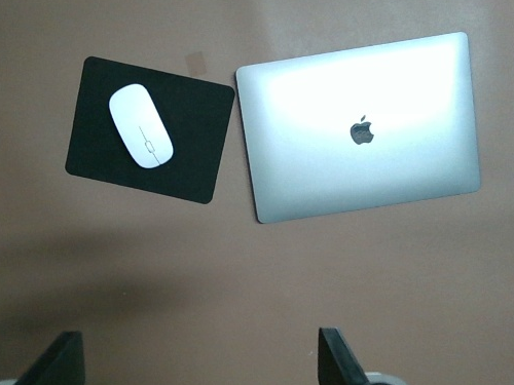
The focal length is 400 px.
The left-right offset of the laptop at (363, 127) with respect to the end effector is 18.8 centimeters right.
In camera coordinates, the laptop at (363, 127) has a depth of 52.5 centimeters.
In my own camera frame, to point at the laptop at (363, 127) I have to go up.
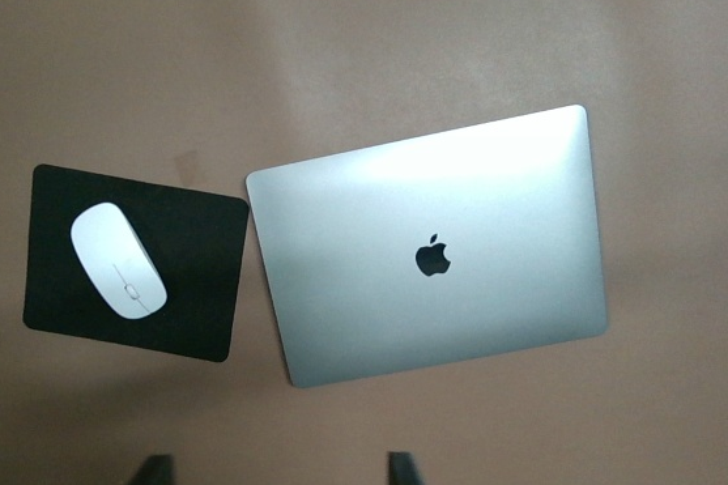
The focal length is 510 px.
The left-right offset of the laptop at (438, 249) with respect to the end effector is 12.4 centimeters right.
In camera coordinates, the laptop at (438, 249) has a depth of 46.2 centimeters.
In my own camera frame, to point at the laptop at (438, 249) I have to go up.
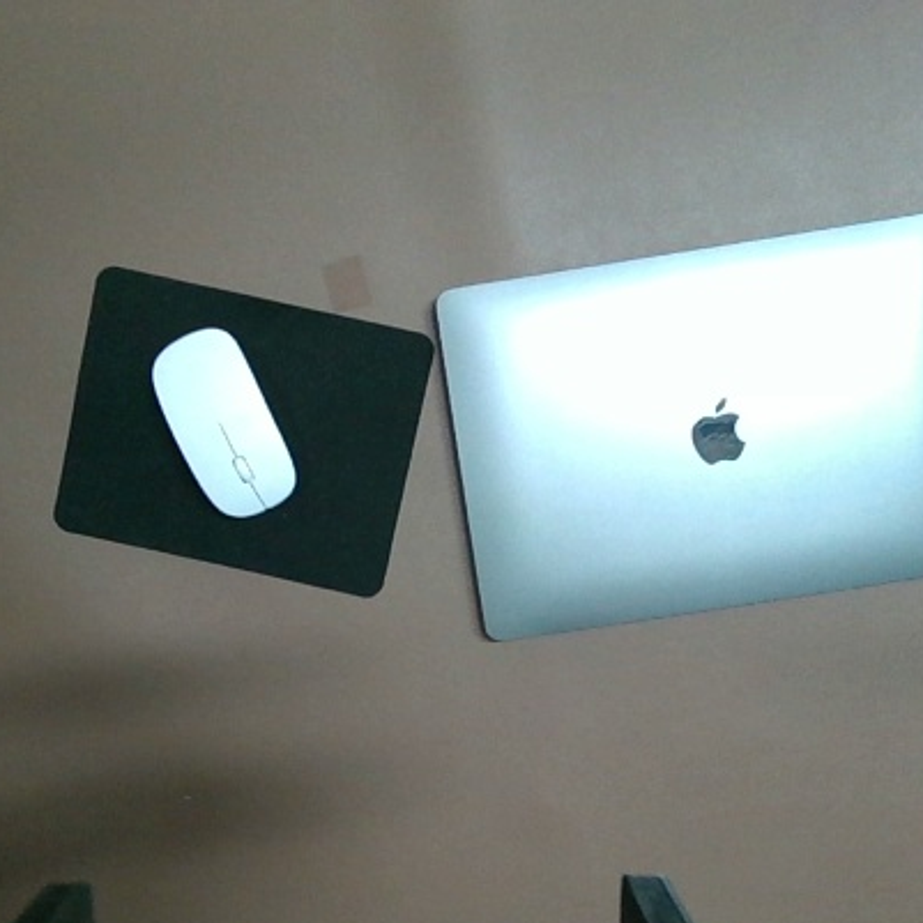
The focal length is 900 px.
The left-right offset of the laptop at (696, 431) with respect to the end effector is 17.3 centimeters right.
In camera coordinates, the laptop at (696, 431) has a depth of 52.5 centimeters.
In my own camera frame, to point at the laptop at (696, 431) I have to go up.
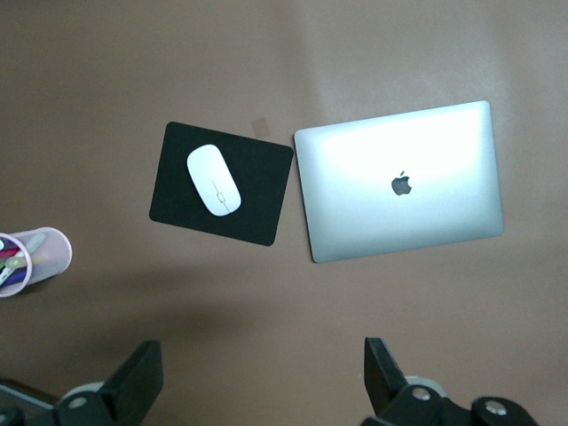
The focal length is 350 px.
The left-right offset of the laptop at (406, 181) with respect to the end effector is 19.6 centimeters right.
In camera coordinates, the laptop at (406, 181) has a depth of 53.3 centimeters.
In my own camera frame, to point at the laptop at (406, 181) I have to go up.
